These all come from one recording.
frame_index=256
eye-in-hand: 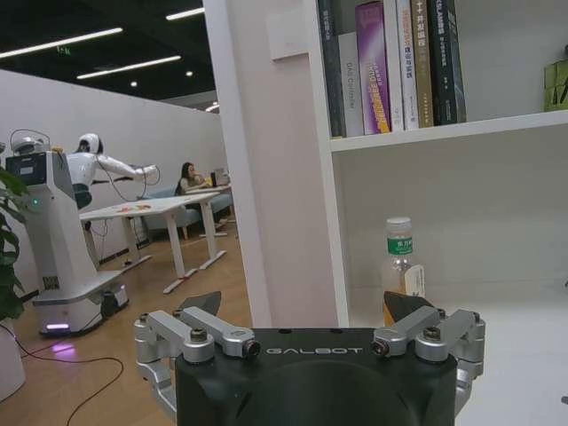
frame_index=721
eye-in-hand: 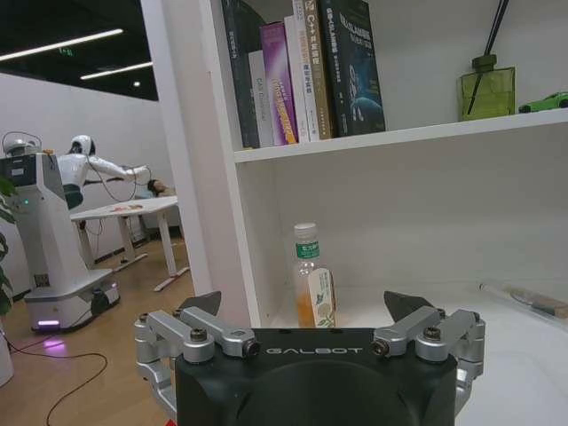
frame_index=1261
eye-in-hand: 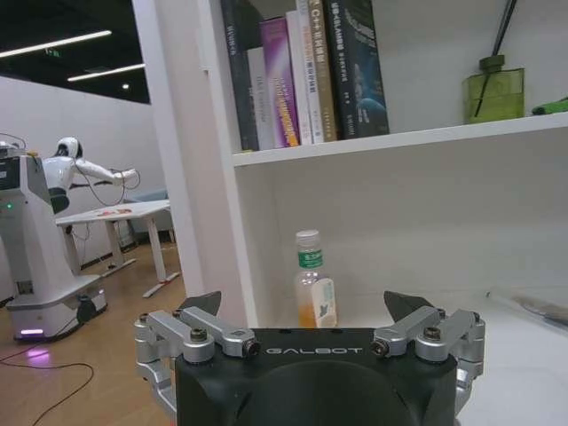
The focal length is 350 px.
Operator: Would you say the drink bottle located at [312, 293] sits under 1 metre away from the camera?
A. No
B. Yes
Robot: B. Yes
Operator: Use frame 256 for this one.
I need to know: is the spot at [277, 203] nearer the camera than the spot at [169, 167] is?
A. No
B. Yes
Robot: B. Yes
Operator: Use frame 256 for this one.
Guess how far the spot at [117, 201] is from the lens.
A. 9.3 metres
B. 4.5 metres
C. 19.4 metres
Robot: B. 4.5 metres
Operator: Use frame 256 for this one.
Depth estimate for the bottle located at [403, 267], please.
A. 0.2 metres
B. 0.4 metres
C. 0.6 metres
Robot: C. 0.6 metres
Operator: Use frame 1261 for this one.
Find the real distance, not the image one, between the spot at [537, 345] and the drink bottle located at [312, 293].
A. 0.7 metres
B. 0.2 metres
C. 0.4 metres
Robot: C. 0.4 metres
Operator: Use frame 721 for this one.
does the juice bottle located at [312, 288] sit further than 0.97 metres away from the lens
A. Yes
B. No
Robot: B. No
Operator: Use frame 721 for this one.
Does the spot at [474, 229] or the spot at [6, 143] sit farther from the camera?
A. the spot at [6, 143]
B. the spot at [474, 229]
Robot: A. the spot at [6, 143]
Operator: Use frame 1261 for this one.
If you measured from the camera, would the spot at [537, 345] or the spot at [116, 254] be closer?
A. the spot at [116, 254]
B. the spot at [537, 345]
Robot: B. the spot at [537, 345]
